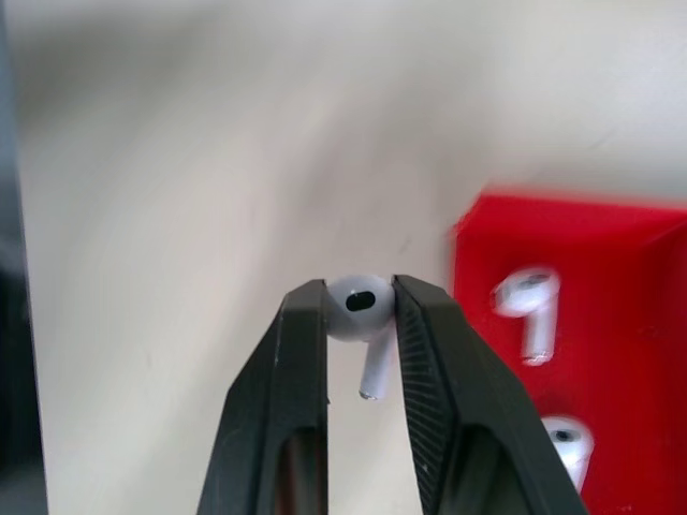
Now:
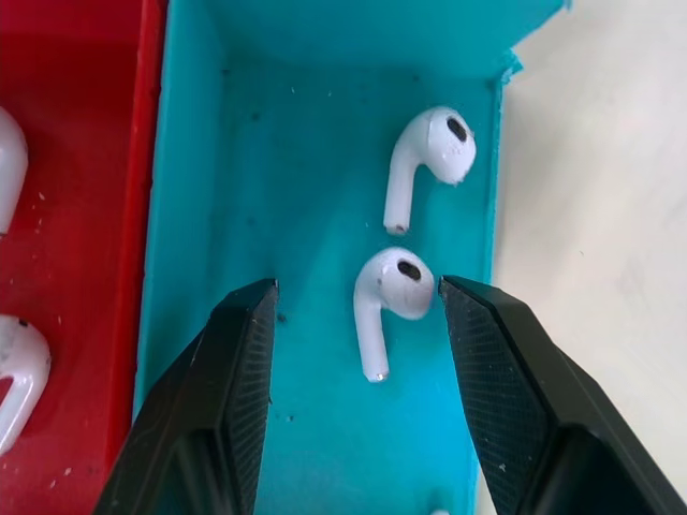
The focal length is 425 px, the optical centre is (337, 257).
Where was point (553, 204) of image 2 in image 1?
out of view
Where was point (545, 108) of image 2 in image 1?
out of view
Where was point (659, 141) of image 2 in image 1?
out of view
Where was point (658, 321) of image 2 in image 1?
out of view
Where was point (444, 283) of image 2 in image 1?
on the gripper
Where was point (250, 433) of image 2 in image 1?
on the gripper
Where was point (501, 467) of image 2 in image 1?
on the gripper
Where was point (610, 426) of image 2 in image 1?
on the gripper
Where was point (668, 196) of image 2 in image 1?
out of view
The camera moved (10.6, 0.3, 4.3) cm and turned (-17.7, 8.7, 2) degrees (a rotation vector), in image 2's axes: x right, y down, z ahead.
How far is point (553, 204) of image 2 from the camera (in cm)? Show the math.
Match in image 1: out of view, so can't triangulate
Estimated depth ~ 13.8 cm
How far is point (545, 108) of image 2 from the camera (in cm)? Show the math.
Match in image 1: out of view, so can't triangulate
Estimated depth ~ 13.8 cm
